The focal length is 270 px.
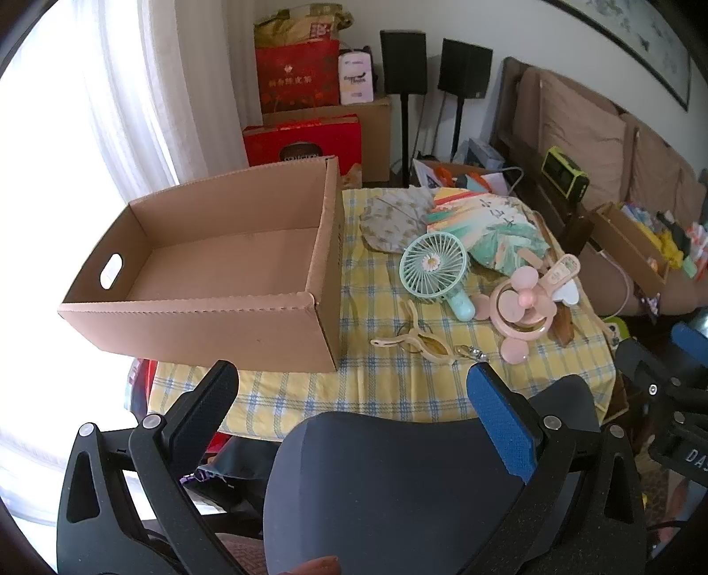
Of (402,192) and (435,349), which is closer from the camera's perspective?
(435,349)

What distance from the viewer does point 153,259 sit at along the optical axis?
404 millimetres

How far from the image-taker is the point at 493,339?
272mm

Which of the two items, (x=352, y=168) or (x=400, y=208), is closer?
(x=400, y=208)

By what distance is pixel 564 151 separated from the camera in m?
0.664

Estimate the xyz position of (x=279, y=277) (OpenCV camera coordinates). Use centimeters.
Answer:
(-9.2, -1.0, 34.5)

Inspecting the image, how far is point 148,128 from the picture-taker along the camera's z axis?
277mm

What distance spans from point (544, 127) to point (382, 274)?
3.083 ft

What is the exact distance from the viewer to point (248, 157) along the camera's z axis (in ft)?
2.110

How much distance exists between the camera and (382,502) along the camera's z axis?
0.150 metres

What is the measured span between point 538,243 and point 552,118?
2.486 feet

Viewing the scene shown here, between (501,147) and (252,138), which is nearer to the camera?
(252,138)

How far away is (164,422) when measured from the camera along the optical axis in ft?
0.202

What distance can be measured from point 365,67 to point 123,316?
0.792 m

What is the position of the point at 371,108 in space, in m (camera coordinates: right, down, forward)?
(0.056, -0.491, 0.644)

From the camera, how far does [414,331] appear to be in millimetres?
272

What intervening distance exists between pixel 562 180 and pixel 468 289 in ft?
1.713

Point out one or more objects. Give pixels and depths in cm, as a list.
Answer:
- yellow-and-blue checked tablecloth [385,389]: 24.3 cm
